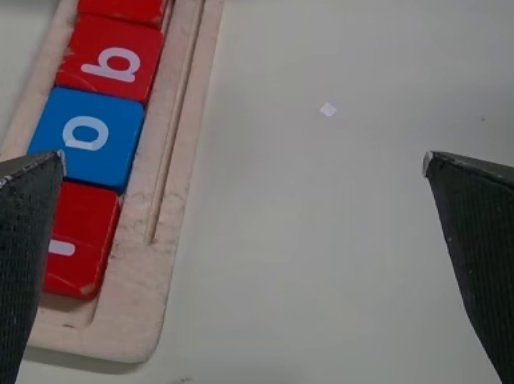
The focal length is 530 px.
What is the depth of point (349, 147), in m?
0.172
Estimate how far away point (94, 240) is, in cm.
14.7
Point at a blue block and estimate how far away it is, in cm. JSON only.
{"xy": [95, 128], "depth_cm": 16.4}
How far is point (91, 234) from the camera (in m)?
0.148
